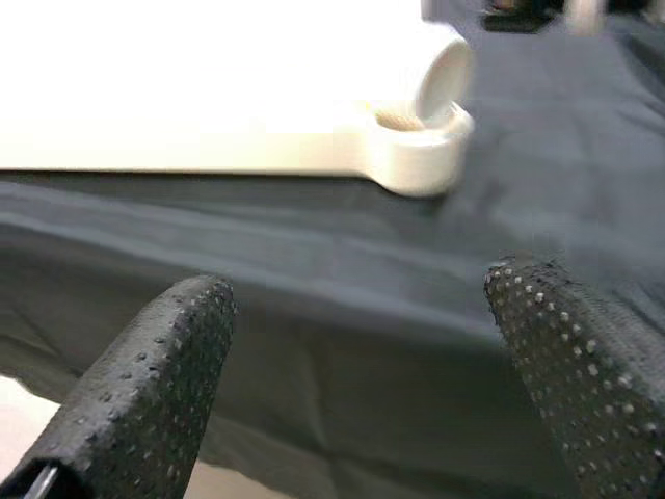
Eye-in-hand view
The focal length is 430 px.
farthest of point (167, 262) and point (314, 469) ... point (314, 469)
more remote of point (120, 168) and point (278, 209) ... point (120, 168)
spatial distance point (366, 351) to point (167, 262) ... 12.0 cm
